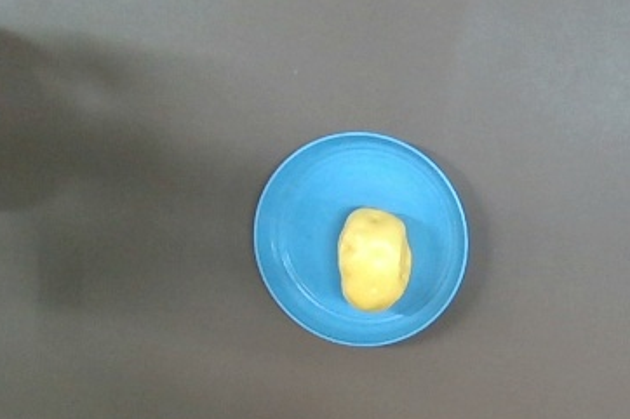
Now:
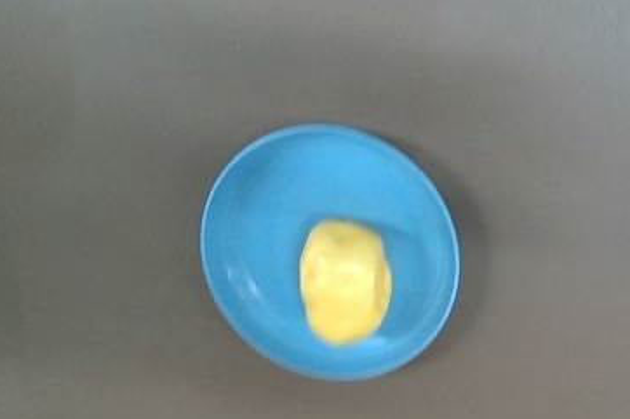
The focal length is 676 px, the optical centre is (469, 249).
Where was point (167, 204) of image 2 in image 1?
[224, 199]
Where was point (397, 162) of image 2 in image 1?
[419, 163]
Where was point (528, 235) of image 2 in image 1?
[523, 225]
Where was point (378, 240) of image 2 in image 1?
[402, 226]
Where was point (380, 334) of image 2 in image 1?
[396, 310]
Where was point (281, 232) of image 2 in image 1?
[319, 222]
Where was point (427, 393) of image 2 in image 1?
[435, 365]
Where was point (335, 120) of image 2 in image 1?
[369, 131]
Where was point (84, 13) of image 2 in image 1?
[172, 43]
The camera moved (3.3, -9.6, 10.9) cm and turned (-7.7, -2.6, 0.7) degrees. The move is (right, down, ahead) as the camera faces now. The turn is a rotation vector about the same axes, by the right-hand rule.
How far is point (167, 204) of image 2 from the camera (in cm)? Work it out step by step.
In image 1: (224, 199)
Lens distortion: small
Without the rotation = (224, 199) rotated by (7.7, 2.6, -0.7) degrees = (253, 111)
Shift in y = 111 - 204 = -93 px
Pixels from centre = 111 - 249 = -138 px
Depth = (focal length × move down - pixels from centre × move ahead) / shift = (676 × (-9.6) - (-138) × 10.9) / (-93) = (-6489.6 - (-1504.2)) / (-93) = -4985.4 / (-93) = 53.6 cm
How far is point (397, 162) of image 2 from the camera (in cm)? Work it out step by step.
In image 1: (419, 163)
Lens distortion: small
Without the rotation = (419, 163) rotated by (7.7, 2.6, -0.7) degrees = (447, 69)
Shift in y = 69 - 162 = -93 px
Pixels from centre = 69 - 249 = -180 px
Depth = (focal length × move down - pixels from centre × move ahead) / shift = (676 × (-9.6) - (-180) × 10.9) / (-93) = (-6489.6 - (-1962)) / (-93) = -4527.6 / (-93) = 48.7 cm
